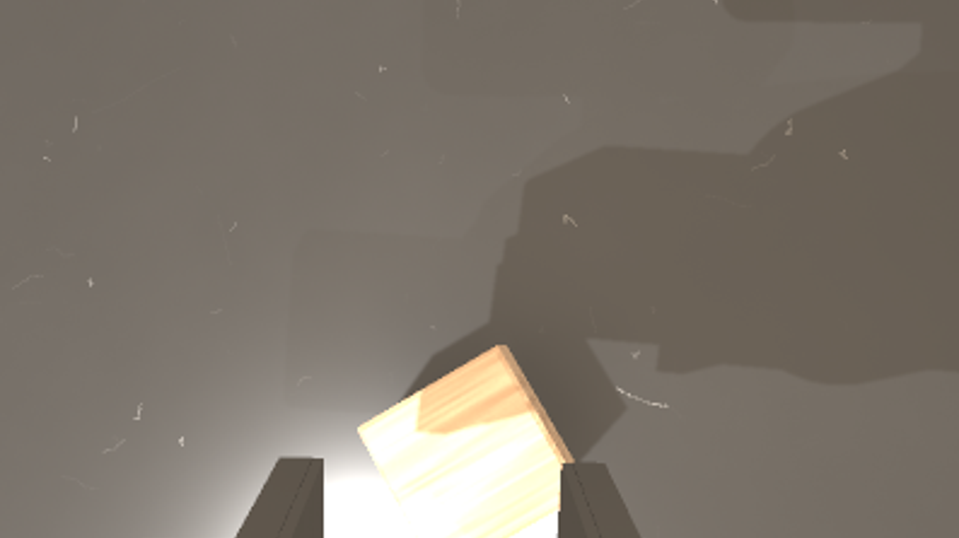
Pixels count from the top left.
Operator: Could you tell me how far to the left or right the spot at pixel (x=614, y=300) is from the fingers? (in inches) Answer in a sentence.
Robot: Measured left/right from the fingertips, the spot at pixel (x=614, y=300) sits 2.0 in right.
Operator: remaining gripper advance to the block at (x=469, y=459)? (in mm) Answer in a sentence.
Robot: Measured along the approach axis, the fingertips are short of the block at (x=469, y=459) by 43 mm.
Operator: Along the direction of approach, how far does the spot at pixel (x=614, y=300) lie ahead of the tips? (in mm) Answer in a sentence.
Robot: In the gripper's forward direction, the gap from the tips to the spot at pixel (x=614, y=300) measures 88 mm.
